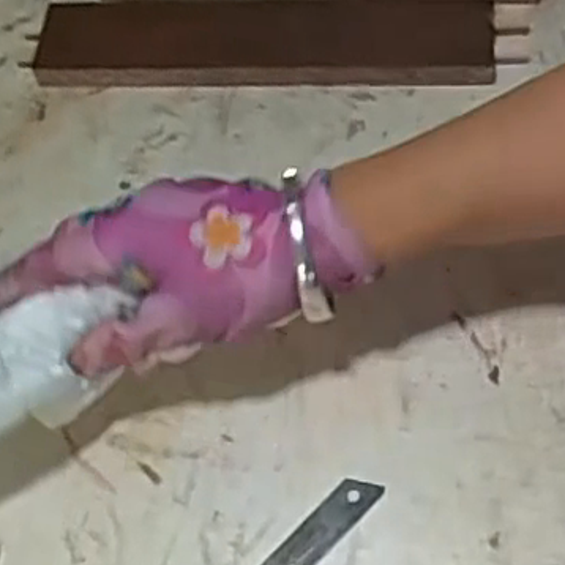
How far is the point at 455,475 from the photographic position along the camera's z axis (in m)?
0.453

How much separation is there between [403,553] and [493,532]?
0.040 metres

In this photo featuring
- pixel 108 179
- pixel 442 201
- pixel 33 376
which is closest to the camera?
pixel 442 201

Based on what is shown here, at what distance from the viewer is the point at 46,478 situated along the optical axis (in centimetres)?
47.8

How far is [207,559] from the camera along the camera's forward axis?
45.2cm

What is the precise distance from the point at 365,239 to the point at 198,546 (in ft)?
0.521

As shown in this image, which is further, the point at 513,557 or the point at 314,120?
the point at 314,120

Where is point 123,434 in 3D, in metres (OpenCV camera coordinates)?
(-0.074, 0.072, 0.486)

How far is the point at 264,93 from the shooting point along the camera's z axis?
0.566 meters

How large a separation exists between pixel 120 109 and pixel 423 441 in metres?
0.259

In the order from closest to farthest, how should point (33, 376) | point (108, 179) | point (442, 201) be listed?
point (442, 201) < point (33, 376) < point (108, 179)

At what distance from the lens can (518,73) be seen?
0.562 meters

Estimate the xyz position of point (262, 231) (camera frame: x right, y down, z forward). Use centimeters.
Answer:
(-0.8, -2.1, 41.9)

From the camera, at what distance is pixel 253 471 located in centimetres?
46.9

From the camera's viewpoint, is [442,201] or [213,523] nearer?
[442,201]

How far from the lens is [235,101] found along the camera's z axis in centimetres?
57.1

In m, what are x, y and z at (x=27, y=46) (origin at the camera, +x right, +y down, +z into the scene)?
(-0.149, -0.138, 0.611)

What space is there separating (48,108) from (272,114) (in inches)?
5.14

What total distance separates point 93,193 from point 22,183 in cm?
3.9

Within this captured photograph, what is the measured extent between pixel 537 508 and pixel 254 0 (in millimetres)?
327

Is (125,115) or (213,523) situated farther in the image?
(125,115)

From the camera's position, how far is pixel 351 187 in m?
0.419

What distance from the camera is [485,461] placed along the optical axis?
45.3 cm
